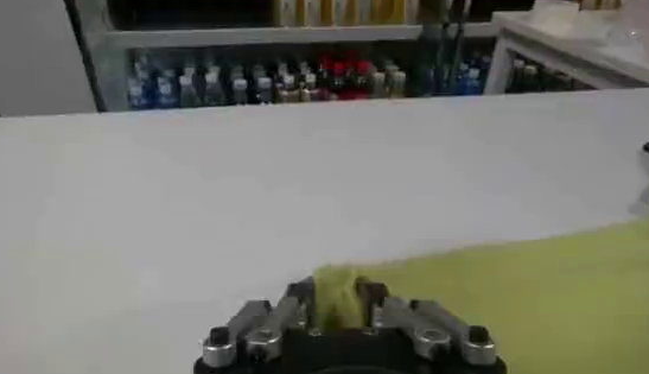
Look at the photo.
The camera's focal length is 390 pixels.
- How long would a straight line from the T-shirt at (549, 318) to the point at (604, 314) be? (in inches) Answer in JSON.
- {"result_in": 1.3}
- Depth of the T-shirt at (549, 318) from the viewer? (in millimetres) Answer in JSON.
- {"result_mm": 220}
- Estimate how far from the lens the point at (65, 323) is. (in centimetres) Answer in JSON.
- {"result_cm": 20.9}
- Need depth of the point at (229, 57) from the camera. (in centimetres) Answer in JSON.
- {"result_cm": 130.0}
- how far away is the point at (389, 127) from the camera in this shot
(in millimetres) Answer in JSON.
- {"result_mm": 433}
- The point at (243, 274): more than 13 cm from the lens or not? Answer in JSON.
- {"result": true}
